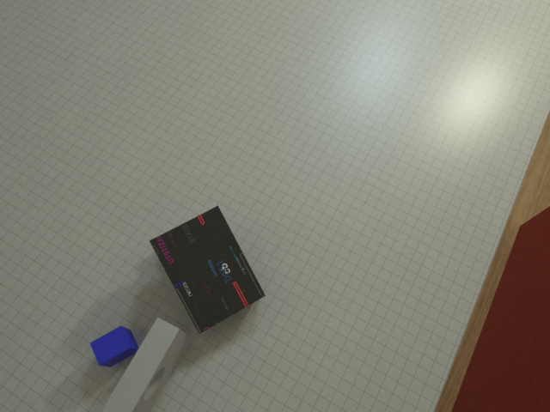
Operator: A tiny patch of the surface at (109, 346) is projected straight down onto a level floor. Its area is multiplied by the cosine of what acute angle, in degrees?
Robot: 0°
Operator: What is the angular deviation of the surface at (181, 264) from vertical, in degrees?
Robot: 67°
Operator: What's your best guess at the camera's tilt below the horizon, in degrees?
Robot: 66°
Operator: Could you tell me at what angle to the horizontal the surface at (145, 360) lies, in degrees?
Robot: 0°
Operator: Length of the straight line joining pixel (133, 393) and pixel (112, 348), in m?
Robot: 0.060 m
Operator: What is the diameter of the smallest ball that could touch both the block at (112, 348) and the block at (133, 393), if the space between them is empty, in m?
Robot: 0.017 m
